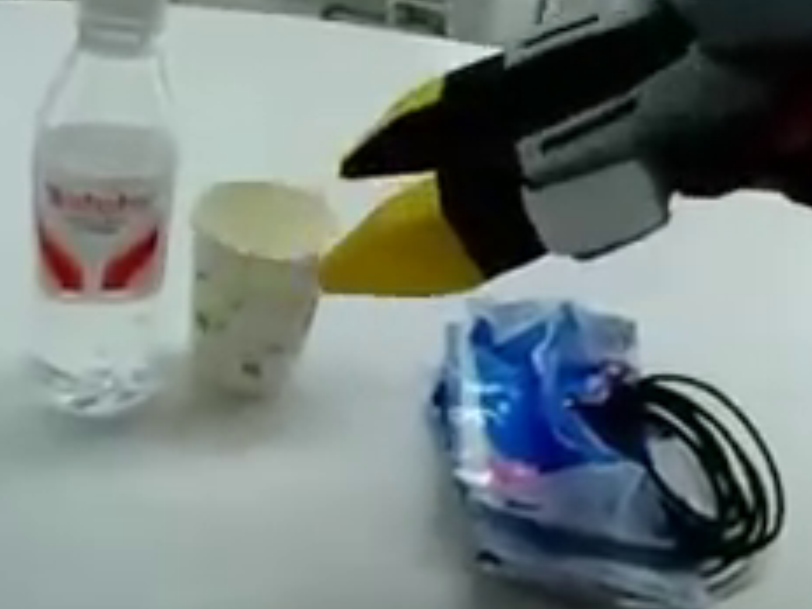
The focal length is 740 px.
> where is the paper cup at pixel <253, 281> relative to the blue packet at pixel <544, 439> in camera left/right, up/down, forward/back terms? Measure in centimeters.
12.0 cm left, 6.6 cm up, 2.9 cm back
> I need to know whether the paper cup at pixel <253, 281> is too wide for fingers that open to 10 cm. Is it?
no
